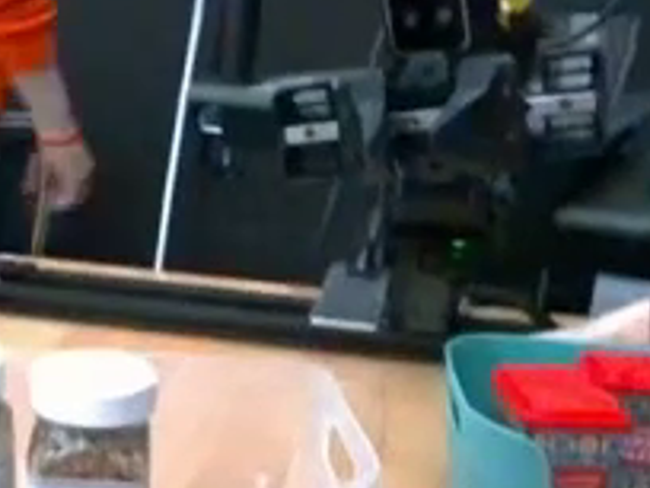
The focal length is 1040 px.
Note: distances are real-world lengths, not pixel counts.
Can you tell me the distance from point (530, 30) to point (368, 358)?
0.845ft

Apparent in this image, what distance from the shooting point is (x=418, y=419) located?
2.142ft

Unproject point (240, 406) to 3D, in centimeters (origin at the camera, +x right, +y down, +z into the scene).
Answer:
(-4.4, 8.3, 52.1)

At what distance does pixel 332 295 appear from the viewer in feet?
2.741

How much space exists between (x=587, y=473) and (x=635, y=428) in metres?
0.065

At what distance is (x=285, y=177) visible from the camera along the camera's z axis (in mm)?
627

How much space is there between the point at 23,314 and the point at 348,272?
0.925ft

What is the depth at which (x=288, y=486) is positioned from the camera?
0.505m

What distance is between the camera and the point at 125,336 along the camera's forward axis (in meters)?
0.758

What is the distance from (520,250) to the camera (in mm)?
1096

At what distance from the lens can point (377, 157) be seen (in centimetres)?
56.4

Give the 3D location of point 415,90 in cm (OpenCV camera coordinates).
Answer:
(4.8, -8.2, 59.7)

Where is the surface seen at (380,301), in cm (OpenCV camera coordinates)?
(4.2, 4.7, 82.9)

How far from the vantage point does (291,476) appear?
0.503m

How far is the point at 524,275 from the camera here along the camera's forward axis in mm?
1102
